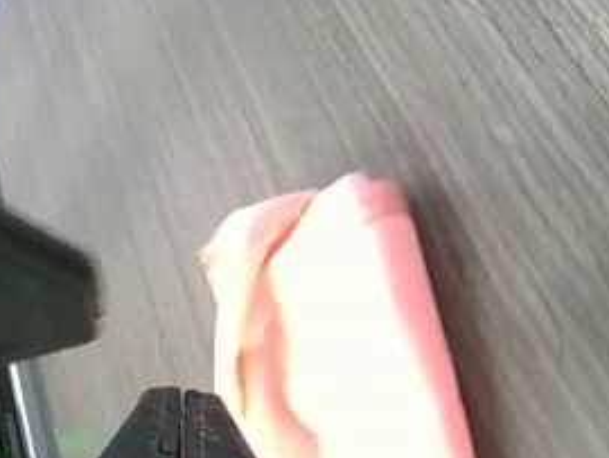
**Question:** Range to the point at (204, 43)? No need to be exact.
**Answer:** 30 cm

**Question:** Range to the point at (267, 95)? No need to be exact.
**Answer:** 27 cm

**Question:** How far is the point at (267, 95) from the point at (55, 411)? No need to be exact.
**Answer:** 23 cm

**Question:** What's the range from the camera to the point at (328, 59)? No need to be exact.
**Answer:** 25 cm

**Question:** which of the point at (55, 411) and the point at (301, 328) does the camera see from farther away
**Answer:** the point at (55, 411)

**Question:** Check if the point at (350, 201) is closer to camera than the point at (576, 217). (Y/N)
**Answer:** N

